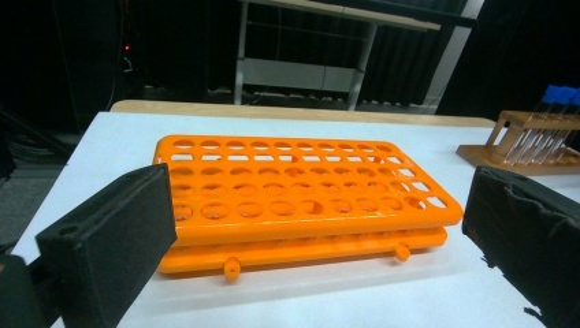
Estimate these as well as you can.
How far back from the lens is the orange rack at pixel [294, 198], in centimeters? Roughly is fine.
22
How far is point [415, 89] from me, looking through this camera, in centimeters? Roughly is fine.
260
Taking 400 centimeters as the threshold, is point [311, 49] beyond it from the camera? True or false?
False.
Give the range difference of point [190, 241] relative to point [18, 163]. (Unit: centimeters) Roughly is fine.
-100
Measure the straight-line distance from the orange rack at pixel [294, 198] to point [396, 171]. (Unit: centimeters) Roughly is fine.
12
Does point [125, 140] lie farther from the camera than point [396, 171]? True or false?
True.
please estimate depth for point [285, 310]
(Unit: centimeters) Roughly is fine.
19
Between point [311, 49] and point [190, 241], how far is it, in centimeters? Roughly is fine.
202
